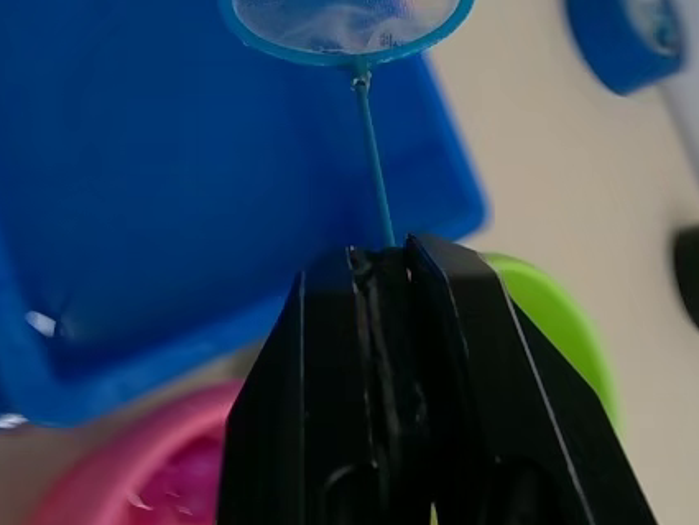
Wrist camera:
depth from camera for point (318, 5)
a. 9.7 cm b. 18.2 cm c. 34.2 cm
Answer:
b.
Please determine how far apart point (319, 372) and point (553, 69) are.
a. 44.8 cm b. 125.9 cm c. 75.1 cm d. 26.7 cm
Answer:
a.
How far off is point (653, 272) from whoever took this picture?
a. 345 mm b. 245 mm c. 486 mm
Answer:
c.
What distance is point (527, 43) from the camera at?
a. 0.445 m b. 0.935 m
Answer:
a.
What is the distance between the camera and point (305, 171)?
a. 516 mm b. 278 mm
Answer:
b.
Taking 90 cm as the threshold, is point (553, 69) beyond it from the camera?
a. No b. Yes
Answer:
a.
